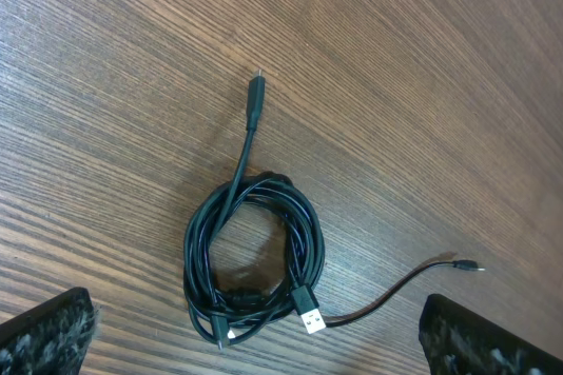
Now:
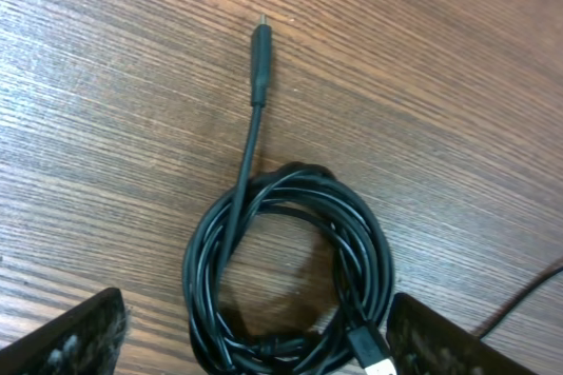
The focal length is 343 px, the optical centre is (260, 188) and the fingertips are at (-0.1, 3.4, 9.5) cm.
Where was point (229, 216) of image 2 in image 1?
[224, 203]
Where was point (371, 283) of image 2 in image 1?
[309, 260]
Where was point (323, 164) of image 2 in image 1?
[286, 175]
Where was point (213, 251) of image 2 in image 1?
[209, 227]
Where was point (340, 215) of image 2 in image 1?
[295, 212]
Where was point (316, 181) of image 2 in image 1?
[282, 186]
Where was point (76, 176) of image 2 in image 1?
[114, 160]
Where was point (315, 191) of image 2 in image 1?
[281, 192]
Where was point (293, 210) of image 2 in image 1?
[265, 204]
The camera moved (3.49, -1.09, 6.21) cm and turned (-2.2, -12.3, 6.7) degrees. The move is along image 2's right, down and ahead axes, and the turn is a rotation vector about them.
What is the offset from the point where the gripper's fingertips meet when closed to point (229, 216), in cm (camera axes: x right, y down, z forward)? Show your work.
Same point in image 1: (224, 203)
Lens distortion: small
Corrected for the turn = (224, 203) rotated by (2.2, 12.3, -6.7) degrees = (299, 190)
Shift in x = 299 - 229 = 70 px
Pixels from centre = 299 - 260 = 39 px
Depth = (focal length * move right - pixels from centre * move ahead) / shift = (343 * 3.49 - 39 * 6.21) / 70 = (1197.07 - 242.19) / 70 = 954.88 / 70 = 13.6 cm
Right of the camera = (x - centre x) * depth / focal length = (229 - 260) * 13.6 / 343 = -1.2 cm
Down from the camera = (y - centre y) * depth / focal length = (216 - 188) * 13.6 / 343 = 1.1 cm
From the fingertips = (right, down, depth) - fingertips = (-1.2, 1.1, 13.6) - (-0.1, 3.4, 9.5) = (-1.1, -2.3, 4.1) cm
Between the fingers? no
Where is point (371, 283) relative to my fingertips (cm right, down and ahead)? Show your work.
Same point in image 1: (309, 260)
Lens distortion: small
Corrected for the turn = (309, 260) rotated by (2.2, 12.3, -6.7) degrees = (395, 239)
Shift in y = 239 - 283 = -44 px
Pixels from centre = 239 - 188 = 51 px
Depth = (focal length * move down - pixels from centre * move ahead) / shift = (343 * (-1.09) - 51 * 6.21) / (-44) = (-373.87 - 316.71) / (-44) = -690.58 / (-44) = 15.7 cm
Right of the camera = (x - centre x) * depth / focal length = (371 - 260) * 15.7 / 343 = 5.1 cm
Down from the camera = (y - centre y) * depth / focal length = (283 - 188) * 15.7 / 343 = 4.3 cm
From the fingertips = (right, down, depth) - fingertips = (5.1, 4.3, 15.7) - (-0.1, 3.4, 9.5) = (5.2, 0.9, 6.2) cm
Between the fingers? no
